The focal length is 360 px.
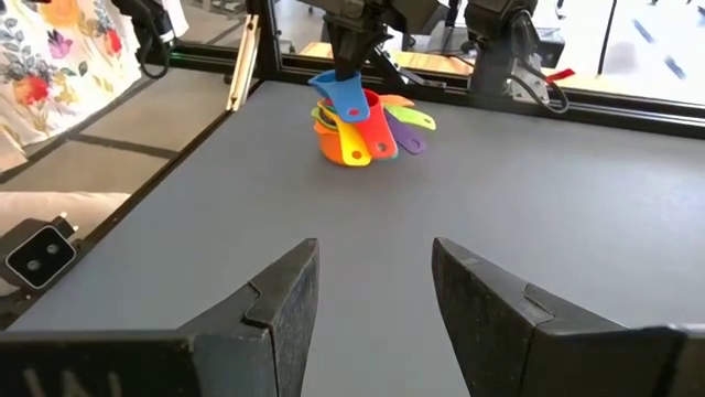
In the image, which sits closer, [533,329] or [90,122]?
[533,329]

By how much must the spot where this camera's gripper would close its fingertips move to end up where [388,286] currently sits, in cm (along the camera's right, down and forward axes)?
(2.3, 6.0, 20.8)

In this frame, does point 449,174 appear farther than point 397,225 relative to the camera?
Yes

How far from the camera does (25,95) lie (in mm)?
1972

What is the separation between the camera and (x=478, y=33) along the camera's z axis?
0.484 metres

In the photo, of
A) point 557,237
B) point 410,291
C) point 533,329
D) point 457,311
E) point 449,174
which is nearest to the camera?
point 533,329

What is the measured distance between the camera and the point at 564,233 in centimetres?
35.9

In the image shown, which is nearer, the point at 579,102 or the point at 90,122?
the point at 579,102

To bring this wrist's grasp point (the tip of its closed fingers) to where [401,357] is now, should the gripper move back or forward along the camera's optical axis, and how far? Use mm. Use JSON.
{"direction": "forward", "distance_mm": 161}

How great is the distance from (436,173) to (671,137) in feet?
1.113

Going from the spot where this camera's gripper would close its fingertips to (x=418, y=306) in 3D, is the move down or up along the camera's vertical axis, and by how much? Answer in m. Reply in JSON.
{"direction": "down", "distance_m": 0.073}

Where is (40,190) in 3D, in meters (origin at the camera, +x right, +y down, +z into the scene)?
(-1.535, -0.030, 1.764)

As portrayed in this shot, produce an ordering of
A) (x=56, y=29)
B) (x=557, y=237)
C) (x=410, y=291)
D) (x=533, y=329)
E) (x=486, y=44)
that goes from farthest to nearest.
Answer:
(x=56, y=29) > (x=486, y=44) > (x=557, y=237) > (x=410, y=291) > (x=533, y=329)

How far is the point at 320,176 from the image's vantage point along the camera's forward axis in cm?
42.9

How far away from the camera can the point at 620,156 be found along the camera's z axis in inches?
17.78

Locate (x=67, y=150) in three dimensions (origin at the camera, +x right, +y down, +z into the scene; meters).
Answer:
(-1.604, -0.260, 2.023)

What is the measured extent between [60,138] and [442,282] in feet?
8.827

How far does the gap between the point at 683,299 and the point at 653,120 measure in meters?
0.295

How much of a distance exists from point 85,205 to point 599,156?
1019 mm

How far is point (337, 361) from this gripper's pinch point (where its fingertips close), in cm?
19.3

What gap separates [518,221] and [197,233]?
0.329 meters

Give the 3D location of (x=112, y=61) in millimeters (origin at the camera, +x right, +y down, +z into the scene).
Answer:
(-1555, -884, 2336)

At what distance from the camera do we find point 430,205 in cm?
39.0

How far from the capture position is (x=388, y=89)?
568mm

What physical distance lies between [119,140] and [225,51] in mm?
1800

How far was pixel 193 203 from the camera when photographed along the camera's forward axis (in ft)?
1.300

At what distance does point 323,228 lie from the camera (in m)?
0.367
